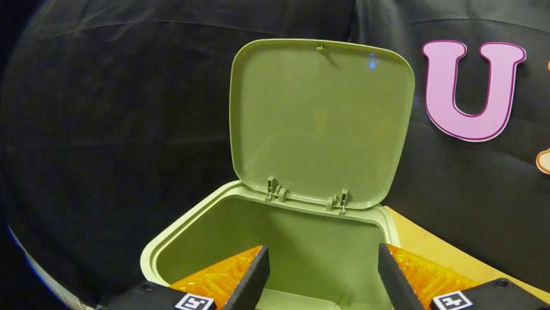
[INFO] foreground pick, the spot at (238, 192) vs the spot at (188, 142): spot at (238, 192)
[INFO] depth to the spot at (481, 58) (centimetres): 32
[INFO] the spot at (193, 123) camera range (centimetres): 65
[INFO] lens-to-spot at (215, 213) distance (centimetres): 26
[INFO] nearest to cam (the spot at (177, 272)|the spot at (475, 165)): spot at (177, 272)
[INFO] the spot at (481, 58) to the spot at (177, 272) dist (centimetres): 76
